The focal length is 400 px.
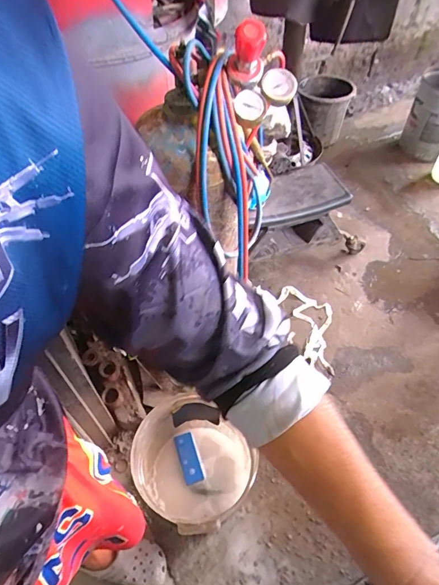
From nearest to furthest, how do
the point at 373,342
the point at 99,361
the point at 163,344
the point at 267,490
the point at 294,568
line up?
the point at 163,344 → the point at 294,568 → the point at 267,490 → the point at 99,361 → the point at 373,342

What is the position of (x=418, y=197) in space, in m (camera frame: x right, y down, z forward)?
(1.012, -0.481, 2.073)

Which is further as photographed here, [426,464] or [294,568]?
[426,464]

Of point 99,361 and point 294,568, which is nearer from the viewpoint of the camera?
point 294,568

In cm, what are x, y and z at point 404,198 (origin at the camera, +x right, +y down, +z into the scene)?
(97.3, -49.3, 213.7)

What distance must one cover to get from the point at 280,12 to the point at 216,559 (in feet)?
6.496

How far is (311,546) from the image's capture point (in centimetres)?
112.0

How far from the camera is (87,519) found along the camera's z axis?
49.6cm

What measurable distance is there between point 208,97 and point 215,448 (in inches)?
37.21

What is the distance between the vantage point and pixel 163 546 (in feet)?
3.701

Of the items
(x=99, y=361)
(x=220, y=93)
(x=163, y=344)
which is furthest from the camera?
(x=99, y=361)

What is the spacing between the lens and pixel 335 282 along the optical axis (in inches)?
70.27

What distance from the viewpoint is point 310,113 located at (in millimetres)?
2181

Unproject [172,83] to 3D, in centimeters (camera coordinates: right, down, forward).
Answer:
(-9.1, -41.0, 80.5)

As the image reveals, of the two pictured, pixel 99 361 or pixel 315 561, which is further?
pixel 99 361

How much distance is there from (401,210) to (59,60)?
2.181 metres

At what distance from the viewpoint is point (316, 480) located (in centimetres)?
31.9

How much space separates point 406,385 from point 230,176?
1.033 m

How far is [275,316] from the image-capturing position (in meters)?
0.333

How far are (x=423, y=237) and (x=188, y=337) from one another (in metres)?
1.872

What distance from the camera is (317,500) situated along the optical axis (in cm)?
32.1

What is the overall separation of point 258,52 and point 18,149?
70.6 centimetres

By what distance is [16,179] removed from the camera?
0.180 metres
